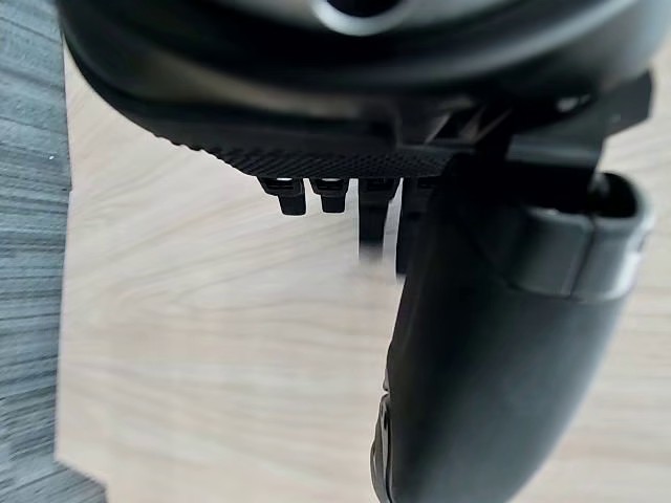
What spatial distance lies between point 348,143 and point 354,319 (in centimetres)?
20.8

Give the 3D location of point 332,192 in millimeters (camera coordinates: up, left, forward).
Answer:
(38, 8, 160)

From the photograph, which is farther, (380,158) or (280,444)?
(280,444)

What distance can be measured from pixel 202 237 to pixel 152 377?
200 millimetres

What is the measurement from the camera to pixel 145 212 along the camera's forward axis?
41.8 cm

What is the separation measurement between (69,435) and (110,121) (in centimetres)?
51.4

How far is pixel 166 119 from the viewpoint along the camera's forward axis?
5.6 cm

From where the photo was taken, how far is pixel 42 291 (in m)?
0.518

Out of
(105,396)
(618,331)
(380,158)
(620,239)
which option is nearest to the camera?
(620,239)

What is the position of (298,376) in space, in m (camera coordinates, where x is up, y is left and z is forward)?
(-0.099, 0.046, 0.285)

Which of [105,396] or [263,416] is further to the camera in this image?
[105,396]

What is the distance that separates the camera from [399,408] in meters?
0.070

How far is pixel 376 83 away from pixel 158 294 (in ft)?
1.425

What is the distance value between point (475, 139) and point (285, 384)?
28.1cm

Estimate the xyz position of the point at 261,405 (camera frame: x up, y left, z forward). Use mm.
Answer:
(-134, 85, 306)

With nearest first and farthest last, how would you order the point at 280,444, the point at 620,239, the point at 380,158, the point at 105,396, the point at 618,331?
1. the point at 620,239
2. the point at 380,158
3. the point at 618,331
4. the point at 280,444
5. the point at 105,396

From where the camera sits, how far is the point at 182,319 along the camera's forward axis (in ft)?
1.217

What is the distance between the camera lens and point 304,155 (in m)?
0.071

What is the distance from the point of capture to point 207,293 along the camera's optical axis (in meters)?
0.350

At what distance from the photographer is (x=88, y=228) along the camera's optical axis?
0.509 metres

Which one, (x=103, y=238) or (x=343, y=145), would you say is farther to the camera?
(x=103, y=238)

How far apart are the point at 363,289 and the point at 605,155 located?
18.5 centimetres

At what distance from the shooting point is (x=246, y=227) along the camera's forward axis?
1.058ft
